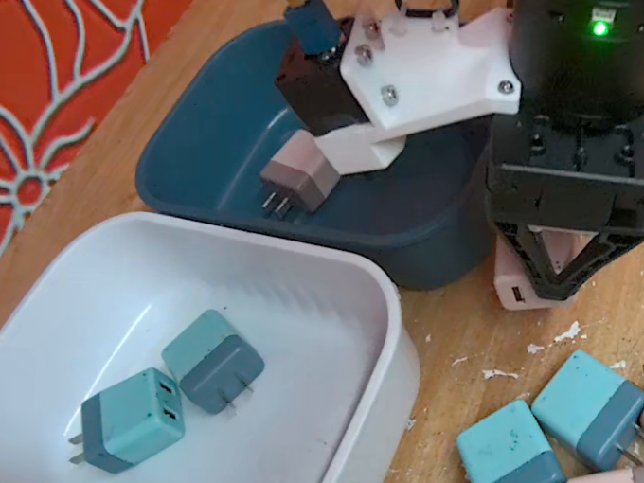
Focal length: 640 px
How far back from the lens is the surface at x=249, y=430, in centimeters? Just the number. 39.8
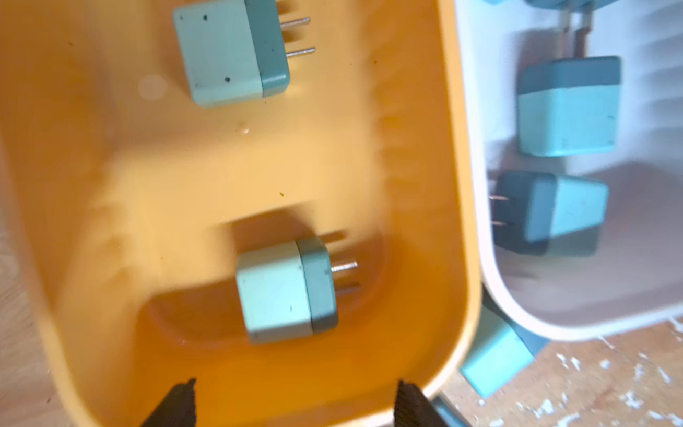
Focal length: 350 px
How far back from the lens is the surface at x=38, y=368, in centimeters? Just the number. 16.8
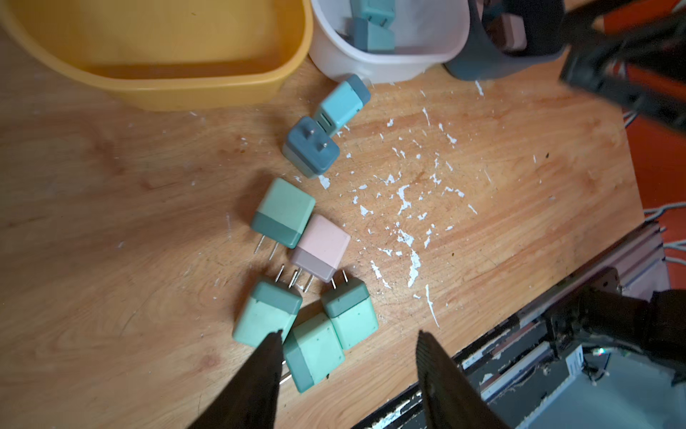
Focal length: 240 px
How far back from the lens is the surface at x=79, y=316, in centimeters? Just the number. 16.9
